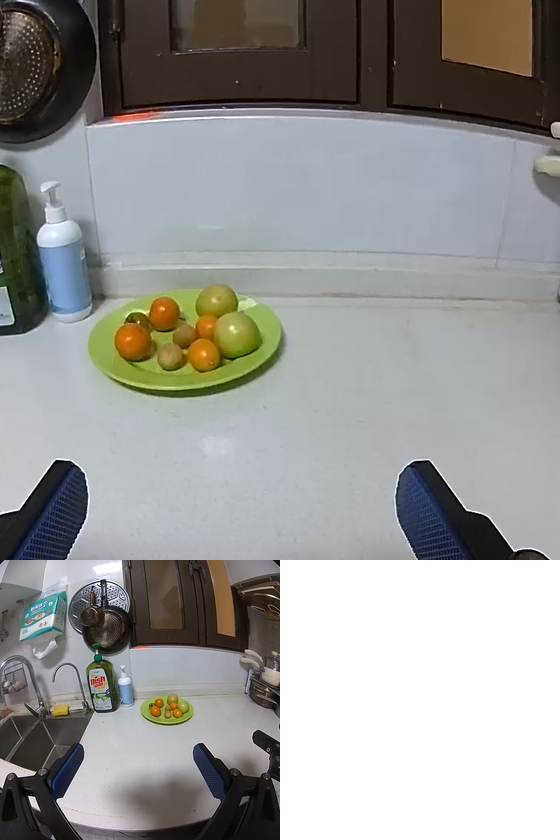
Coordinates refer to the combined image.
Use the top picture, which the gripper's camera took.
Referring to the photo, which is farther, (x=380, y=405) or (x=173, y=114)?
(x=173, y=114)

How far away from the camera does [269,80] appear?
62.4 centimetres

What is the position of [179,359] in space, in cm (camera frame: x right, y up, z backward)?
(-10.5, -8.4, -47.8)

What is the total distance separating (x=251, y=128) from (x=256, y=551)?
0.49 meters

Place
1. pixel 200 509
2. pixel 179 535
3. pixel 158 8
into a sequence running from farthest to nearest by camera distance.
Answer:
pixel 158 8 → pixel 200 509 → pixel 179 535

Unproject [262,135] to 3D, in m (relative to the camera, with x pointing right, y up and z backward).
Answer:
(-0.020, 0.189, -0.590)

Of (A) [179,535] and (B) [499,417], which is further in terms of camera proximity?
(B) [499,417]

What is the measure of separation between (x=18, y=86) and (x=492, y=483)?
682 millimetres

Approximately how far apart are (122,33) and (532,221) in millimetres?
661

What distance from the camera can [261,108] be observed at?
0.62 m

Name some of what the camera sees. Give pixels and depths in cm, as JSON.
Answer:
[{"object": "round lime-green plate", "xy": [268, 349], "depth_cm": 49.7}]

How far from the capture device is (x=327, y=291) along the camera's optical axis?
0.66 metres

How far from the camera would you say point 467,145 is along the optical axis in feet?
1.96

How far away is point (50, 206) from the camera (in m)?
0.53

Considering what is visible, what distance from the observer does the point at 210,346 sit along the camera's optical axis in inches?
18.70

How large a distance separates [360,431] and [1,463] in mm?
332

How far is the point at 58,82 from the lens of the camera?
504 mm

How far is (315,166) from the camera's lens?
608mm
